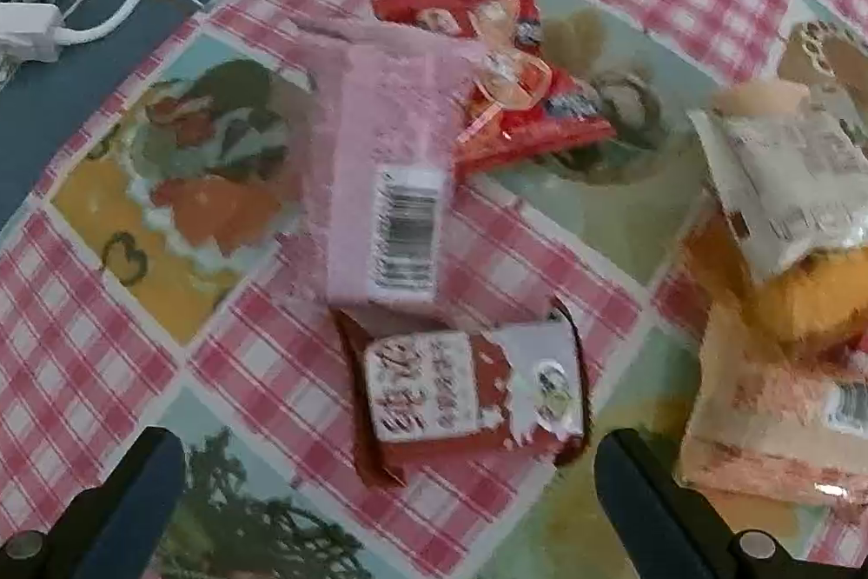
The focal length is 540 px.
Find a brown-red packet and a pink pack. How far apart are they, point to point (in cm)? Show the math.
Brown-red packet: pixel (434, 393), depth ≈ 15.7 cm
Pink pack: pixel (390, 87), depth ≈ 15.2 cm
Offset in the image plane ≈ 9.2 cm
Depth offset = 15.7 - 15.2 = 0.5 cm
Total distance = √(offset in the image plane² + depth offset²) = √(9.2² + 0.5²) = 9.2 cm
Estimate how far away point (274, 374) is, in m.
0.189
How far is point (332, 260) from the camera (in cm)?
16.4
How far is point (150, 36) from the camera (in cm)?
24.7
